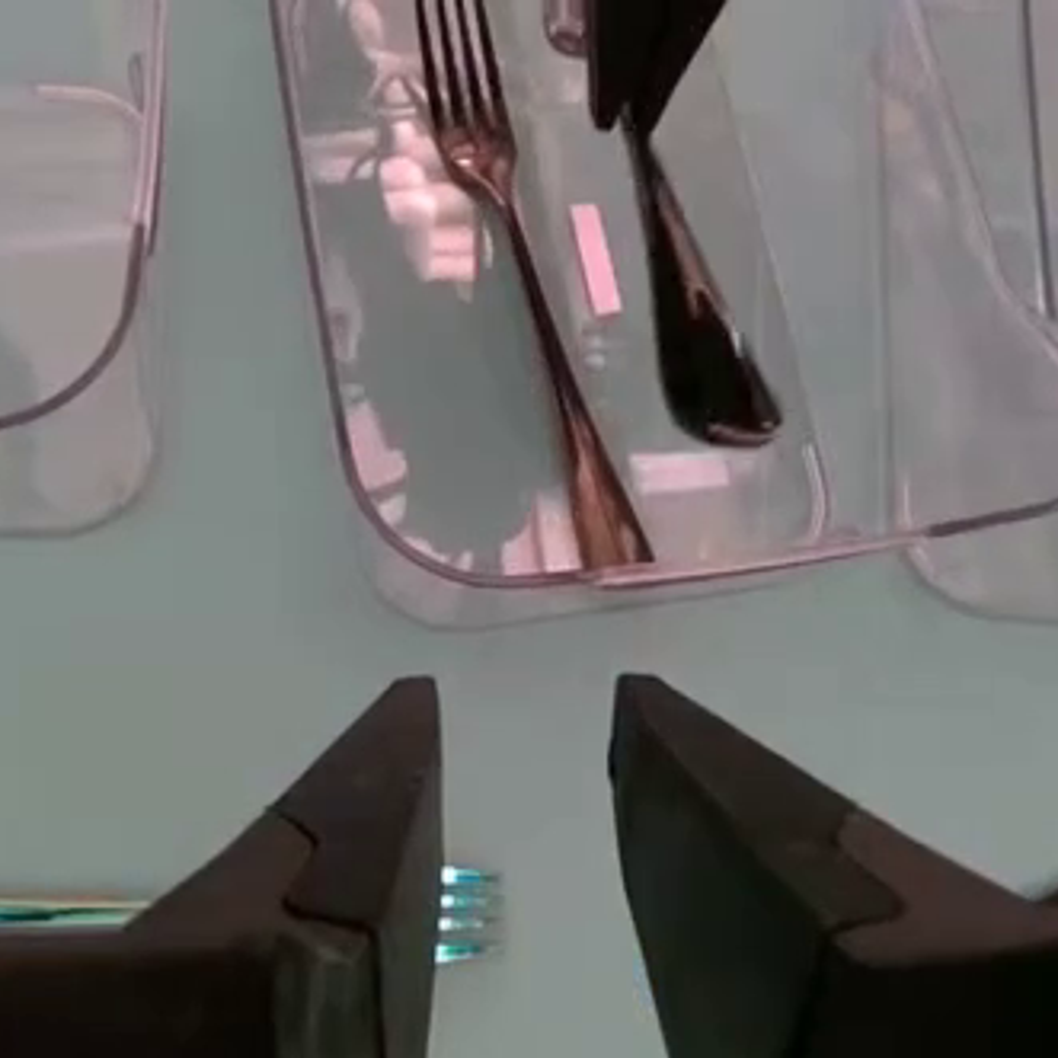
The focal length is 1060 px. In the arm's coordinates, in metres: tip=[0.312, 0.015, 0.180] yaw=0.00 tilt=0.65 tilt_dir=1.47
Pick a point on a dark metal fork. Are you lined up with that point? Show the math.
Dark metal fork: pixel (461, 62)
Spot straight below the gripper: (416, 835)
Offset right in the picture ≈ 0.013 m
Offset up in the picture ≈ 0.246 m
Picture right, in the arm's axes = (cos(yaw), sin(yaw)) = (cos(0.00), sin(0.00)) = (1.000, 0.000)
Picture up, in the arm's axes = (-sin(yaw), cos(yaw)) = (0.000, 1.000)
Move = offset right * picture right + offset up * picture up = 0.013 * (1.000, 0.000) + 0.246 * (0.000, 1.000) = (0.013, 0.246) m
New position = tip + move = (0.312, 0.015) + (0.013, 0.246) = (0.325, 0.261) m
Length of the move = sqrt(0.013^2 + 0.246^2) = 0.246 m
Lined up (within 0.02 m)? 0.246 >= 0.02, so no
